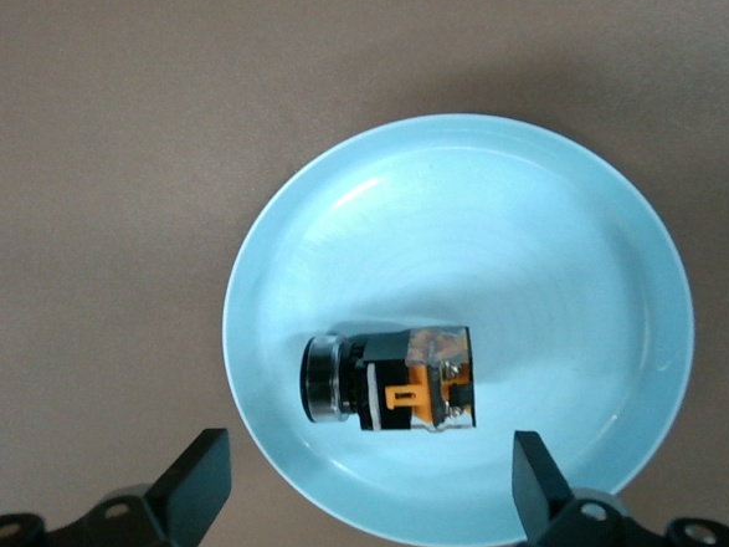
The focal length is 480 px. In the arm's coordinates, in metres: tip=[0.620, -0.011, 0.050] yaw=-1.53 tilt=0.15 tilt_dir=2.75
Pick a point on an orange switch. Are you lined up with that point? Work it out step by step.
Orange switch: pixel (393, 393)
Spot straight below the gripper: (376, 430)
Error right in the image ≈ 0.007 m
Error up in the image ≈ 0.015 m
Image right, in the arm's axes = (cos(yaw), sin(yaw)) = (cos(-1.53), sin(-1.53)) = (0.041, -0.999)
Image up, in the arm's axes = (-sin(yaw), cos(yaw)) = (0.999, 0.041)
Move = error right × image right + error up × image up = 0.007 × (0.041, -0.999) + 0.015 × (0.999, 0.041) = (0.015, -0.006) m
Target = tip + move = (0.620, -0.011) + (0.015, -0.006) = (0.635, -0.017) m
Length of the move = √(0.015² + (-0.006)²) = 0.016 m
Lined up (within 0.02 m)? 0.016 < 0.02, so yes
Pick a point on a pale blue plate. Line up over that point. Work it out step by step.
Pale blue plate: pixel (595, 233)
Spot straight below the gripper: (376, 430)
Error right in the image ≈ 0.084 m
Error up in the image ≈ 0.070 m
Image right, in the arm's axes = (cos(yaw), sin(yaw)) = (cos(-1.53), sin(-1.53)) = (0.041, -0.999)
Image up, in the arm's axes = (-sin(yaw), cos(yaw)) = (0.999, 0.041)
Move = error right × image right + error up × image up = 0.084 × (0.041, -0.999) + 0.070 × (0.999, 0.041) = (0.073, -0.081) m
Target = tip + move = (0.620, -0.011) + (0.073, -0.081) = (0.693, -0.092) m
Length of the move = √(0.073² + (-0.081)²) = 0.109 m
Lined up before the move (within 0.02 m)? 0.109 ≥ 0.02, so no
